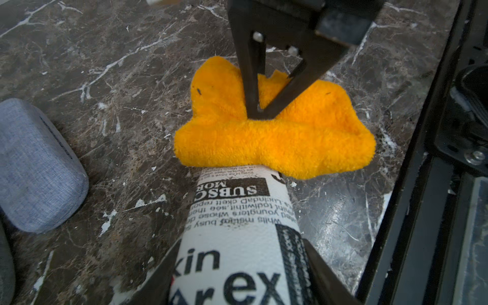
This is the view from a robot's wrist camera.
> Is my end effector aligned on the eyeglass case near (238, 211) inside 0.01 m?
No
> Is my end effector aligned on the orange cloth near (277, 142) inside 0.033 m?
No
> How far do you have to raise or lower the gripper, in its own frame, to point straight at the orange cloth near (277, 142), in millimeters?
up 43
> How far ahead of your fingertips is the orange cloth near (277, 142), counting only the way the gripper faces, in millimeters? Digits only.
38
